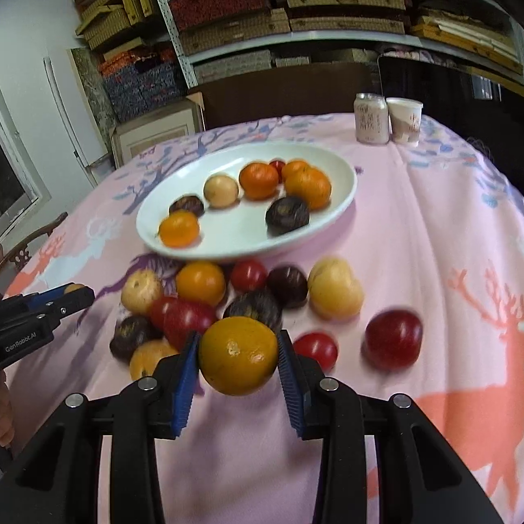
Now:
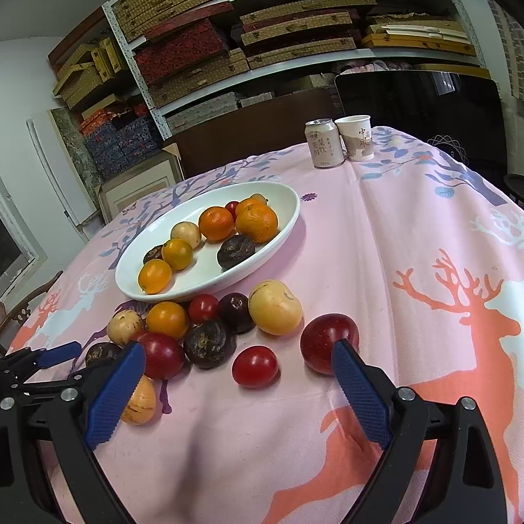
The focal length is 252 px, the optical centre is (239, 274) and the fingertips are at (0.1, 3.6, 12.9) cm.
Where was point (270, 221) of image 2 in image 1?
[325, 188]
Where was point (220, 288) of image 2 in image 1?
[268, 254]
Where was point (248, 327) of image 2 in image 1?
[298, 304]
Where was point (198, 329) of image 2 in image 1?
[244, 300]
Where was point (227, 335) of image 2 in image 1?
[278, 311]
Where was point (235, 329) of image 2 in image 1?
[284, 305]
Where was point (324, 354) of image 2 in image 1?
[395, 350]
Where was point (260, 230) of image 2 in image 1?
[315, 196]
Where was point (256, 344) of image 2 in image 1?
[311, 326]
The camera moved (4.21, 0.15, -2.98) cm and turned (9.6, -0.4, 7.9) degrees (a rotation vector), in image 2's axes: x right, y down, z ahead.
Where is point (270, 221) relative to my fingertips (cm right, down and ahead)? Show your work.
In image 1: (325, 188)
Lens distortion: too large to triangulate
Depth ≈ 26.4 cm
Right of the camera = (x − centre x) × depth ÷ focal length = (270 − 239) × 26.4 ÷ 252 = 3.2 cm
Down from the camera = (y − centre y) × depth ÷ focal length = (221 − 274) × 26.4 ÷ 252 = -5.6 cm
Offset = (right, down, depth) − fingertips = (3.2, -5.6, 26.4) − (0.1, 3.6, 12.9) = (3.1, -9.2, 13.5) cm
Would the fingertips close on that exact spot? no
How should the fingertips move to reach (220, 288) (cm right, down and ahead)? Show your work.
In image 1: (268, 254)
Lens distortion: small
Without the rotation = (268, 254) rotated by (-9.6, 0.4, -7.9) degrees = (270, 292)
Shift in x = 270 − 220 = 50 px
Pixels from centre = 270 − 239 = 31 px
Depth = (focal length × move right − pixels from centre × move ahead) ÷ shift = (252 × 4.21 − 31 × (-2.98)) ÷ 50 = (1060.92 − (-92.38)) ÷ 50 = 1153.3 ÷ 50 = 23.1 cm
Right of the camera = (x − centre x) × depth ÷ focal length = (220 − 239) × 23.1 ÷ 252 = -1.7 cm
Down from the camera = (y − centre y) × depth ÷ focal length = (288 − 274) × 23.1 ÷ 252 = 1.3 cm
Offset = (right, down, depth) − fingertips = (-1.7, 1.3, 23.1) − (0.1, 3.6, 12.9) = (-1.8, -2.3, 10.2) cm
Would the fingertips close on that exact spot? no
